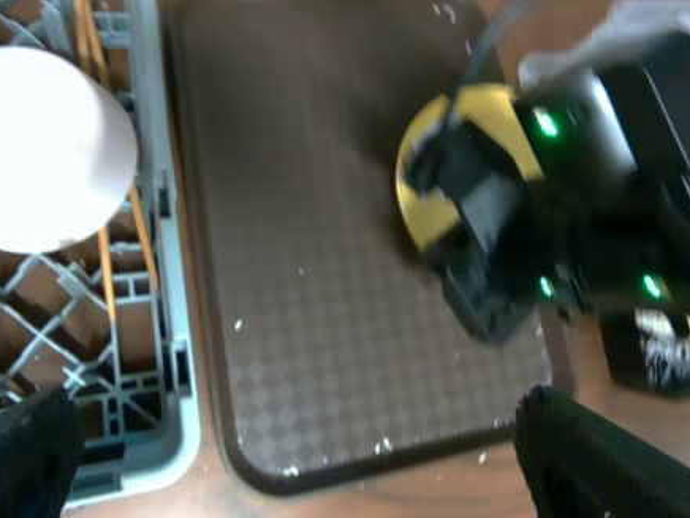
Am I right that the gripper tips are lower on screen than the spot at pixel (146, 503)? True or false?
false

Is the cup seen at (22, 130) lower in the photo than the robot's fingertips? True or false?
false

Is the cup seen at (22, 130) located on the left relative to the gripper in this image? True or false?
true

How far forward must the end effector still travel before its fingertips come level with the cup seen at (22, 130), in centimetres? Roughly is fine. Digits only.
19

